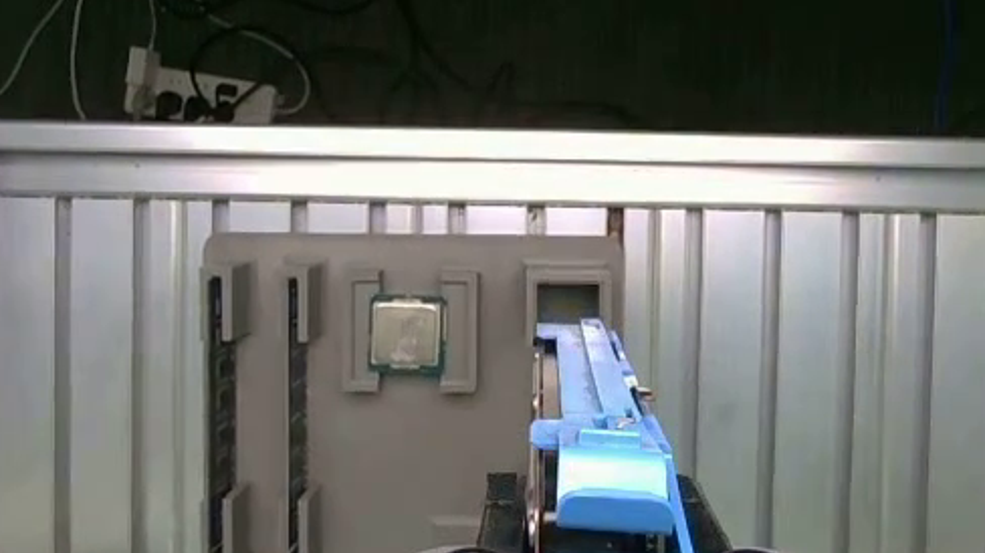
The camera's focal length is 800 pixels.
Q: A robot reported the processor as the less distant object compared with the disk. Was that report accurate?
A: No.
Q: From the camera's view, would pushing the processor on its left side make it slide toward the disk?
A: Yes.
Q: Someone meant to say 'the right one' of the processor and the disk, as the camera sees them, but said 'the left one' by mistake. Which did they intend, the processor or the disk?
A: The disk.
Q: Consider two claims. First: the processor is farther from the lens than the disk. Second: the disk is farther from the lens than the processor. Which one is wrong, the first claim or the second claim?
A: The second claim.
